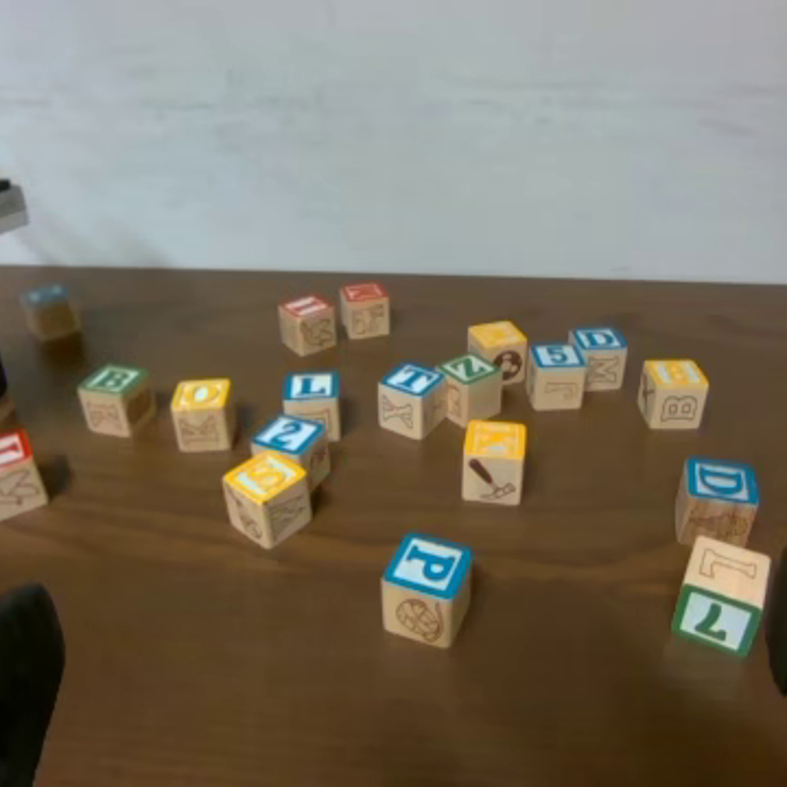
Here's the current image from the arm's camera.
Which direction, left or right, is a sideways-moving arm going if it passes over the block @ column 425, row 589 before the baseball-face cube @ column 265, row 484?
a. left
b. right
a
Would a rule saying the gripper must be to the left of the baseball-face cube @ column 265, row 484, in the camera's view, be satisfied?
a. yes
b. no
b
